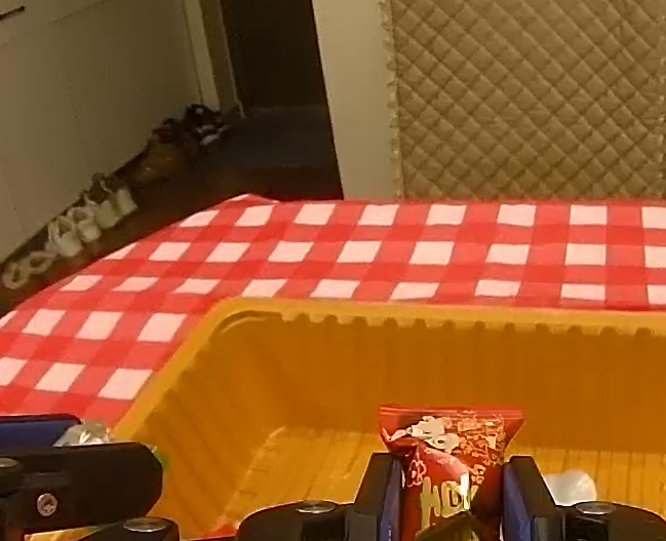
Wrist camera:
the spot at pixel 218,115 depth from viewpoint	3.16m
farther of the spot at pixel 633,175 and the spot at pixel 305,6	The spot at pixel 305,6
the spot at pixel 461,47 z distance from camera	1.09m
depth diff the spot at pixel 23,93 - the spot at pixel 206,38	-0.85m
